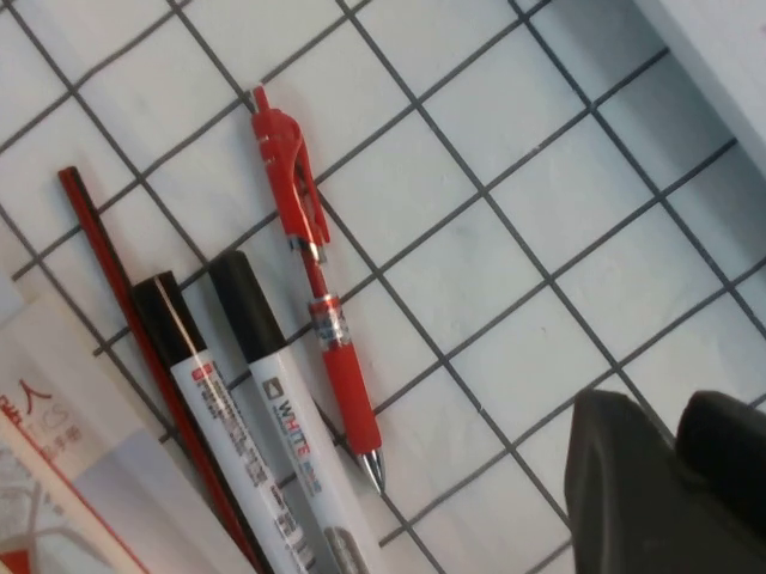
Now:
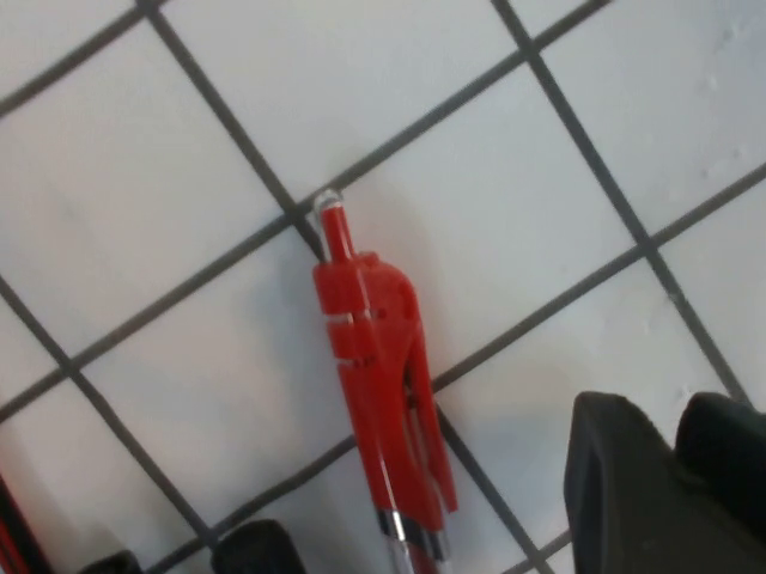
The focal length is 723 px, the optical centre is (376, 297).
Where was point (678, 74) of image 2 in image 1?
[423, 18]
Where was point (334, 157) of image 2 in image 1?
[261, 69]
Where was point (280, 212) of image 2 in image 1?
[236, 96]
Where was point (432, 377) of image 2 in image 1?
[316, 177]
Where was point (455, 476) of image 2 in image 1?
[328, 225]
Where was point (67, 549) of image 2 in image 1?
[140, 274]
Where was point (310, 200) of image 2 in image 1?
[250, 89]
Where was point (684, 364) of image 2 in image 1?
[444, 165]
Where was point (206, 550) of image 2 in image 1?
[207, 273]
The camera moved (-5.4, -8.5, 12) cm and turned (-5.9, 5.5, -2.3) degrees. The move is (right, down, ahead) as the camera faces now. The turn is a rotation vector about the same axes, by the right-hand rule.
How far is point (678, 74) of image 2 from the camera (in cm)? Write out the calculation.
Same point in image 1: (423, 18)
Lens distortion: small
Corrected for the turn = (423, 18) rotated by (5.9, -5.5, 2.3) degrees = (367, -70)
Shift in x = 367 − 678 = -311 px
Pixels from centre = 367 − 376 = -9 px
Depth = (focal length × move right − pixels from centre × move ahead) ÷ shift = (723 × (-5.4) − (-9) × 12) ÷ (-311) = (-3904.2 − (-108)) ÷ (-311) = -3796.2 ÷ (-311) = 12.2 cm
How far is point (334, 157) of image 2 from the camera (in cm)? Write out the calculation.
Same point in image 1: (261, 69)
Lens distortion: small
Corrected for the turn = (261, 69) rotated by (5.9, -5.5, 2.3) degrees = (194, -28)
Shift in y = -28 − 157 = -185 px
Pixels from centre = -28 − 297 = -325 px
Depth = (focal length × move down − pixels from centre × move ahead) ÷ shift = (723 × (-8.5) − (-325) × 12) ÷ (-185) = (-6145.5 − (-3900)) ÷ (-185) = -2245.5 ÷ (-185) = 12.1 cm
